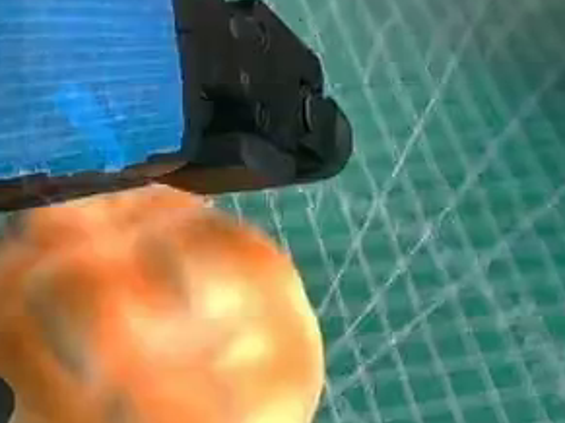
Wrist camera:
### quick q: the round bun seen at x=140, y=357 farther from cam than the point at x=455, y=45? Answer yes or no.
no

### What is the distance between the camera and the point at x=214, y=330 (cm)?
About 12 centimetres.

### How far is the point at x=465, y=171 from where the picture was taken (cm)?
I'd estimate 22 centimetres.

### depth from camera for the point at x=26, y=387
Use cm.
Roughly 11 centimetres from the viewpoint.

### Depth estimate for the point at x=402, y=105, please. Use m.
Approximately 0.23 metres.

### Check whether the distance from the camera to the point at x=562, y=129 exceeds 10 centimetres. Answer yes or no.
yes

